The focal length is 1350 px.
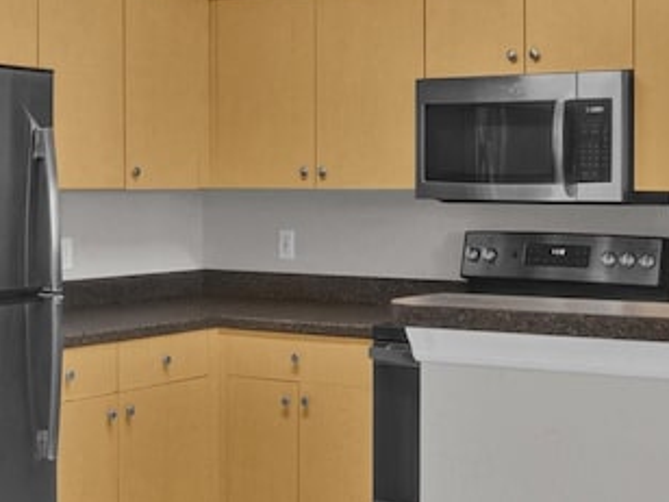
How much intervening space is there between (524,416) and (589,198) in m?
2.18

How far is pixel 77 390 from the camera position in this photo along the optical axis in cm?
392

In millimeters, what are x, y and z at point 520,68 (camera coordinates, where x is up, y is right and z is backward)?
(551, 560, -4022)

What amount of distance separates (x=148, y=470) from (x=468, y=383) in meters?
2.53

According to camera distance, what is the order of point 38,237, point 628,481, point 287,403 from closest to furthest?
point 628,481 < point 38,237 < point 287,403

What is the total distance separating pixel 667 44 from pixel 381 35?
99cm

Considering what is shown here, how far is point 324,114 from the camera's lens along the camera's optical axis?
14.6 feet

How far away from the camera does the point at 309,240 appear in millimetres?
4843

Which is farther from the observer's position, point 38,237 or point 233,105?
point 233,105

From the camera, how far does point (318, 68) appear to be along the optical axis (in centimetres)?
446

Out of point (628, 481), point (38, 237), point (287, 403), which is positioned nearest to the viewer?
point (628, 481)

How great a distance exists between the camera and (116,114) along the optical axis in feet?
14.3

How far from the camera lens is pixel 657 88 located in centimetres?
375

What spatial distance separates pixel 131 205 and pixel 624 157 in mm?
1878

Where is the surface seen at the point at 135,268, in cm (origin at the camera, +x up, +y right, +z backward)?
(-6, -70, -488)

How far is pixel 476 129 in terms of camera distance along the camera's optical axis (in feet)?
13.4

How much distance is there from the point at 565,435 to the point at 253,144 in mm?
3012

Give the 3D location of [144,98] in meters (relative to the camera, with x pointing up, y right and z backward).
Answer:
(0.50, -0.62, -4.47)

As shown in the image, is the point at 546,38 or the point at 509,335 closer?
the point at 509,335

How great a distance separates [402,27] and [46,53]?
109 centimetres

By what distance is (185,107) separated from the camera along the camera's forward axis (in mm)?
4644

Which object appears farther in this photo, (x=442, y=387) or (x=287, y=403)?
(x=287, y=403)

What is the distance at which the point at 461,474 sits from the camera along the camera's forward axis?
1.83 metres
